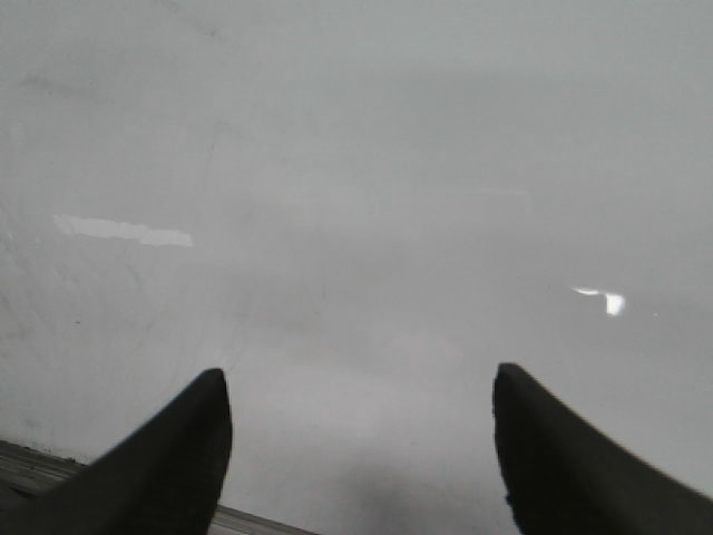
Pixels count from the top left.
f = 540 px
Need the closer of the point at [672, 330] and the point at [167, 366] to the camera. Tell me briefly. The point at [672, 330], it seems.
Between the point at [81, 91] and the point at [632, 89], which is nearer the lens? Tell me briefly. I'd say the point at [632, 89].
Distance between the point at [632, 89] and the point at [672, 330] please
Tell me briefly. Roughly 9.6 centimeters in a straight line.
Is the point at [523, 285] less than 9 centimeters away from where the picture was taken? No
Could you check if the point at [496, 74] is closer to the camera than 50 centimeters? Yes
